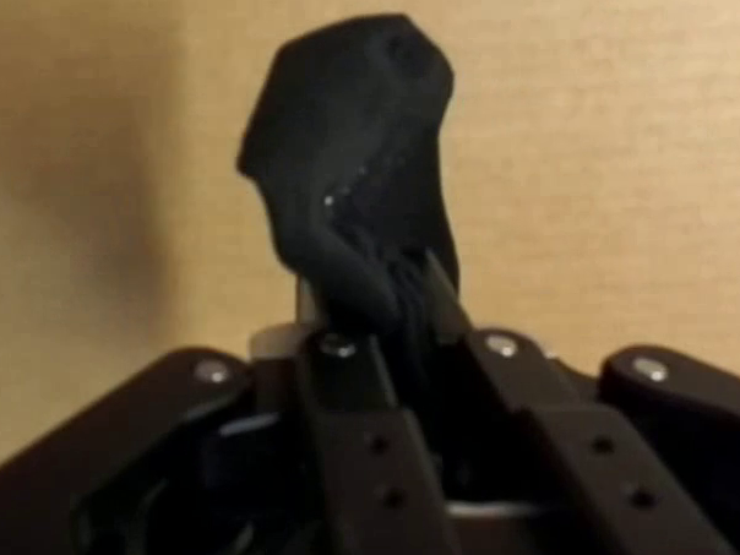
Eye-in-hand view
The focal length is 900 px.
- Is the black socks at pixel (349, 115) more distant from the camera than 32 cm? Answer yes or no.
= No.
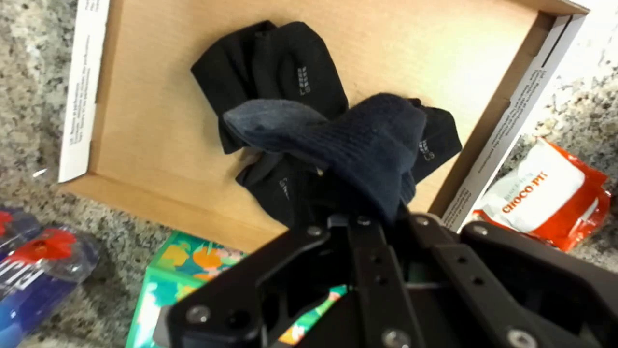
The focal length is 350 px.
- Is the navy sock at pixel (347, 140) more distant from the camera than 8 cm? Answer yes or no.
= Yes.
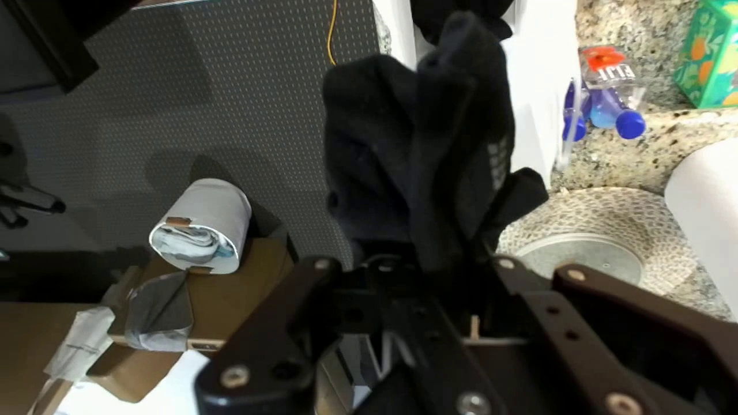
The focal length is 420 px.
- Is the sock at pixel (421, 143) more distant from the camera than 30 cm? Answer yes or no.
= No.
